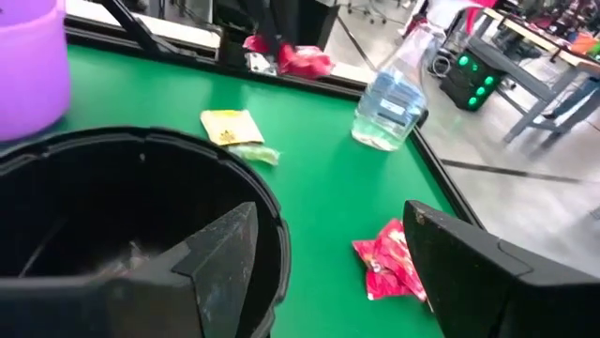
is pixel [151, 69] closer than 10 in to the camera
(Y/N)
N
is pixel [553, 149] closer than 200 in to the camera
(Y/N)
Y
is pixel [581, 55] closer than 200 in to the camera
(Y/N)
Y
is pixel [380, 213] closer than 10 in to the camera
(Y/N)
N
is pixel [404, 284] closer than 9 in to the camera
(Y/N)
N
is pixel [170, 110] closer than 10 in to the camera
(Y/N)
N
